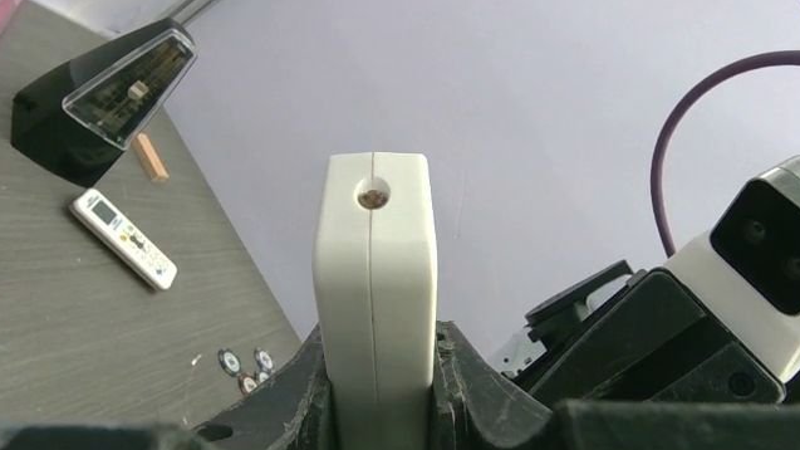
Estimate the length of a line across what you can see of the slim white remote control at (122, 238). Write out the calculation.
Actual size ≈ 13.2 cm
Edge pixels: (79, 196), (171, 284)
Apparent size = √((171 − 79)² + (284 − 196)²) = 127 px
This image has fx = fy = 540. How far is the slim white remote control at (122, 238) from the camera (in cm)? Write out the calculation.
Distance = focal length × actual size / apparent size = 540 × 13.2 / 127 = 56.1 cm
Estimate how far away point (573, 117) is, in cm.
84.8
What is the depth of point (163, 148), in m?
0.844
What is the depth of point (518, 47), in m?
0.862
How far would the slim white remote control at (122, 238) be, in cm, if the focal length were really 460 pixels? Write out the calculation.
Distance = focal length × actual size / apparent size = 460 × 13.2 / 127 = 47.8 cm
